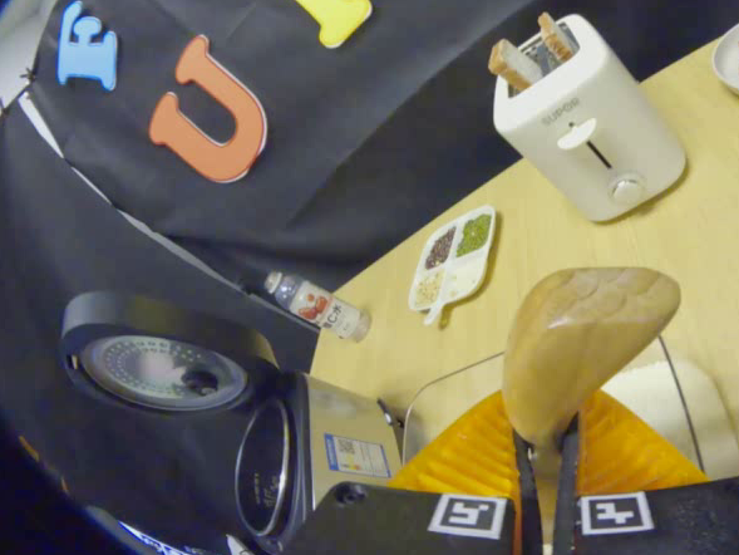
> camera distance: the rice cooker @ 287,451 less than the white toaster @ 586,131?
nope
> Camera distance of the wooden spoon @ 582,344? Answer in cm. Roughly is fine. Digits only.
7
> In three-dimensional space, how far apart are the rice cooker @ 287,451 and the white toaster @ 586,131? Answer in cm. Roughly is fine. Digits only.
41
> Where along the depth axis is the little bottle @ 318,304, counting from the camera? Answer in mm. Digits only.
687
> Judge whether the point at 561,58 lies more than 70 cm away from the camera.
nope
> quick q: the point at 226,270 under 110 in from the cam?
yep
